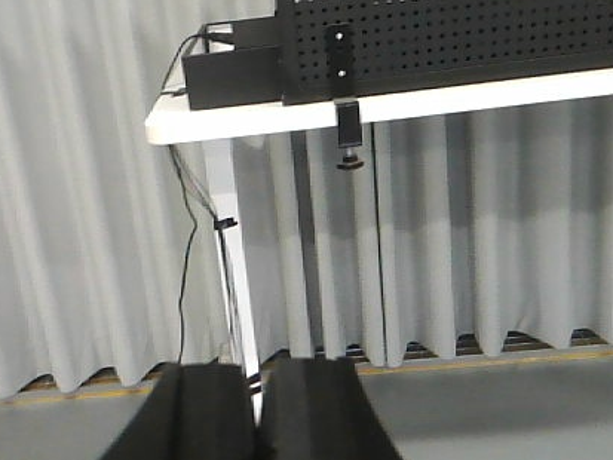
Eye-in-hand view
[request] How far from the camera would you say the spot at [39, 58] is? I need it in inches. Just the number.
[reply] 64.1
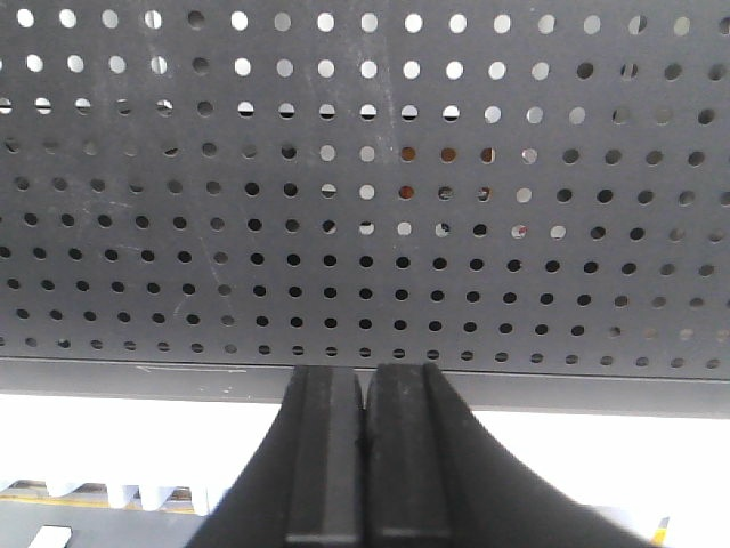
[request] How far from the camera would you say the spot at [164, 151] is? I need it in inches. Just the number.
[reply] 9.1
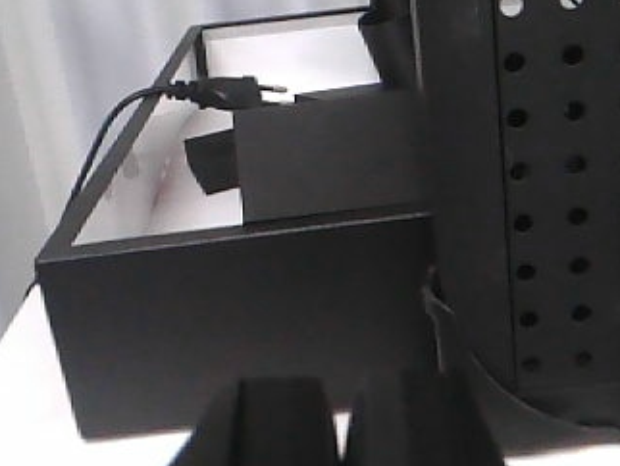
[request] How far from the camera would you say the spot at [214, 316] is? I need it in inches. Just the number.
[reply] 12.8
